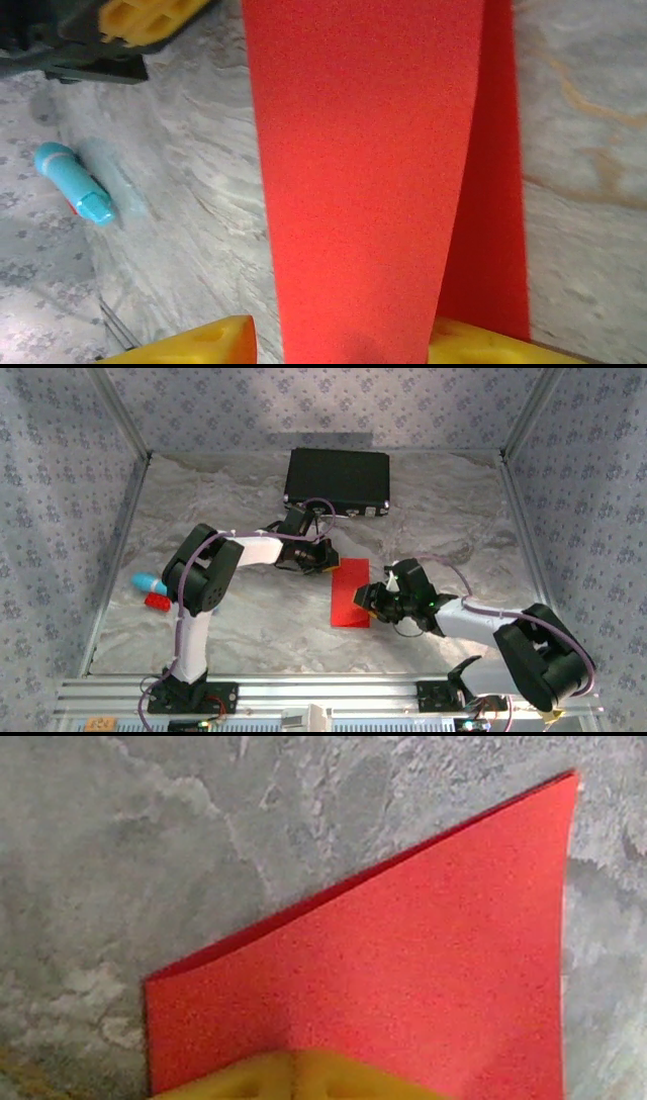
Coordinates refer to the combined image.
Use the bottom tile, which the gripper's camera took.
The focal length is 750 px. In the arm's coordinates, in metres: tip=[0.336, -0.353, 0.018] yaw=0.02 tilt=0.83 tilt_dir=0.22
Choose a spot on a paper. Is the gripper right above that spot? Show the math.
Paper: at (421, 962)
Where the gripper would land: (276, 1085)
Gap right in the image ≈ 0.031 m
Gap up in the image ≈ 0.005 m
Image right, in the arm's axes = (cos(yaw), sin(yaw)) = (cos(0.02), sin(0.02)) = (1.000, 0.020)
Image up, in the arm's axes = (-sin(yaw), cos(yaw)) = (-0.020, 1.000)
Move = gap right × image right + gap up × image up = 0.031 × (1.000, 0.020) + 0.005 × (-0.020, 1.000) = (0.031, 0.006) m
New position = tip + move = (0.336, -0.353) + (0.031, 0.006) = (0.367, -0.347) m
Distance to move = √(0.031² + 0.006²) = 0.032 m
Lined up (within 0.02 m)? 0.032 ≥ 0.02, so no
